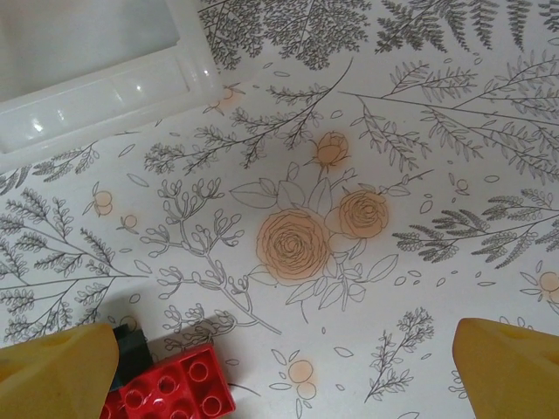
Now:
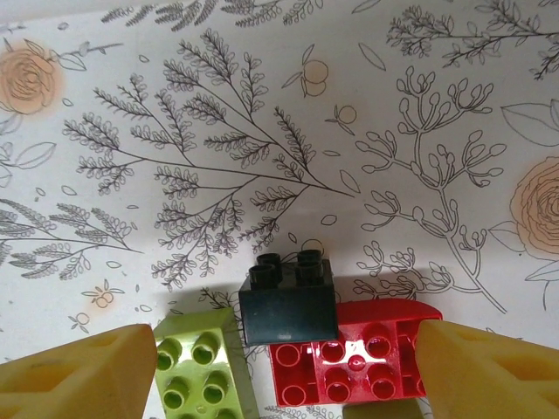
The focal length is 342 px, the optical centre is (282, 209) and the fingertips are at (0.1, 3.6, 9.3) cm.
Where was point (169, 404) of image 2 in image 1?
out of view
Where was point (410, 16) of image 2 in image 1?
[155, 150]
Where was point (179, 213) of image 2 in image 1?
[22, 324]
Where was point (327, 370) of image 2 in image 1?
[140, 418]
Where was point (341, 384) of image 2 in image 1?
out of view
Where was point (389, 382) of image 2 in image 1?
[182, 413]
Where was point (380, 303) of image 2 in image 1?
[185, 352]
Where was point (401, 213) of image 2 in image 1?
[184, 279]
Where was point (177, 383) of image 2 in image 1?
out of view
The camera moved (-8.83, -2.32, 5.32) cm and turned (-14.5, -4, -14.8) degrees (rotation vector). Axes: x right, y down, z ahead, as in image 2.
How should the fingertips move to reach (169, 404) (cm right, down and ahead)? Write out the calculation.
Same point in image 1: out of view, so can't triangulate
Depth ~ 13.0 cm
Right of the camera = (x - centre x) * depth / focal length = (169 - 282) * 13.0 / 342 = -4.3 cm
Down from the camera = (y - centre y) * depth / focal length = (404 - 209) * 13.0 / 342 = 7.4 cm
From the fingertips = (right, down, depth) - fingertips = (-4.3, 7.4, 13.0) - (0.1, 3.6, 9.3) = (-4.4, 3.8, 3.7) cm
Would the fingertips close on that exact spot? no
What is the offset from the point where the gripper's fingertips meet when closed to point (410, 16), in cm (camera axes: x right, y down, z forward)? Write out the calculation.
Same point in image 1: (155, 150)
Lens distortion: small
Without the rotation = (155, 150) rotated by (14.5, 4, 14.8) degrees = (203, 27)
Disparity in x = 203 - 410 = -207 px
Pixels from centre = 203 - 282 = -79 px
Depth = (focal length * move right - pixels from centre * move ahead) / disparity = (342 * (-8.83) - (-79) * 5.32) / (-207) = (-3019.86 - (-420.28)) / (-207) = -2599.58 / (-207) = 12.6 cm
Right of the camera = (x - centre x) * depth / focal length = (410 - 282) * 12.6 / 342 = 4.7 cm
Down from the camera = (y - centre y) * depth / focal length = (16 - 209) * 12.6 / 342 = -7.1 cm
From the fingertips = (right, down, depth) - fingertips = (4.7, -7.1, 12.6) - (0.1, 3.6, 9.3) = (4.6, -10.7, 3.3) cm
Would the fingertips close on that exact spot? no
